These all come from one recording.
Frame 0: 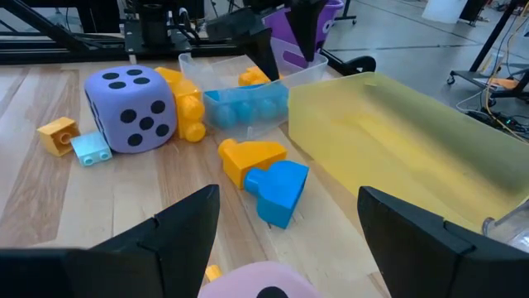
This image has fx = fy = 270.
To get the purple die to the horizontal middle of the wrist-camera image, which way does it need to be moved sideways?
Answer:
Right.
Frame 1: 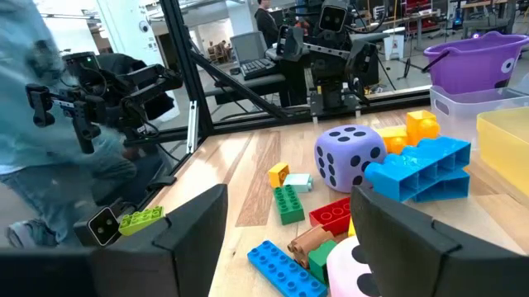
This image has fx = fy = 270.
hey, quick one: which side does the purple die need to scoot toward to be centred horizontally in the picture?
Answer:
Left.
